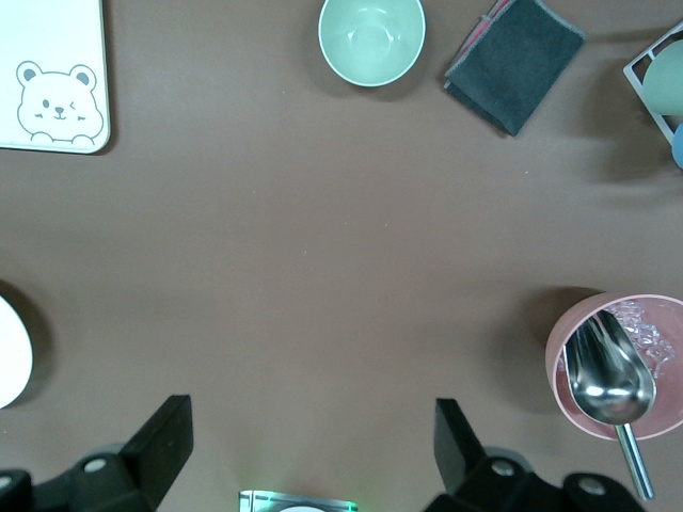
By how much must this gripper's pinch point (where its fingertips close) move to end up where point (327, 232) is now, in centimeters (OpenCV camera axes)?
(-1.3, -9.5, 40.4)

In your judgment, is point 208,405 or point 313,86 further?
point 208,405

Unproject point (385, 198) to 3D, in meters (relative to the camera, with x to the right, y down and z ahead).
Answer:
(0.056, -0.079, 0.554)

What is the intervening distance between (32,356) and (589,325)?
806mm

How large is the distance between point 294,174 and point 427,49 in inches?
9.02

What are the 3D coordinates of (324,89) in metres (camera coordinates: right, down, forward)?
(-0.025, -0.215, 0.526)

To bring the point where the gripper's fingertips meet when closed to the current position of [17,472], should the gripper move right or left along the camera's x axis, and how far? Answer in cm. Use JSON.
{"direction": "left", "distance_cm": 7.4}

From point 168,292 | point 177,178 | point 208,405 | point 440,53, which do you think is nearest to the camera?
point 440,53

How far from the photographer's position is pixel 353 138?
538 mm

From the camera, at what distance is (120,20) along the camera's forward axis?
1.695ft

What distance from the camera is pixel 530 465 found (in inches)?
25.11

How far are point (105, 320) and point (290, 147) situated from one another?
379mm

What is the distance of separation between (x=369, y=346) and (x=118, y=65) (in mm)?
506

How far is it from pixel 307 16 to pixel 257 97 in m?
0.116

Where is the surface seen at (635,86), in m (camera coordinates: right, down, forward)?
(0.360, -0.211, 0.506)

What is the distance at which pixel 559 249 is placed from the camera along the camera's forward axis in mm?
560

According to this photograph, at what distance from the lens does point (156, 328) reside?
24.08 inches

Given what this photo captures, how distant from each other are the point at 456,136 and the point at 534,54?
0.126m

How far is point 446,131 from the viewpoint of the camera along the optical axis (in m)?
0.532

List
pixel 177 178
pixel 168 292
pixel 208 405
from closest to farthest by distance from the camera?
pixel 177 178
pixel 168 292
pixel 208 405

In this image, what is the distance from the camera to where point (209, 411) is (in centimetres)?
63.9

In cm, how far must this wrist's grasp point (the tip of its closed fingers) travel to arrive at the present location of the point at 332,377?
46.9

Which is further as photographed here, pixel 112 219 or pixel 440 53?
pixel 112 219

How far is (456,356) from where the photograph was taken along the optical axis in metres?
0.602

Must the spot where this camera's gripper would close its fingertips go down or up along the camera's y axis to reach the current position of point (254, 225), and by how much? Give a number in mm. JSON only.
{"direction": "up", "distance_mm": 104}

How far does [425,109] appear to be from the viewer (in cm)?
52.6
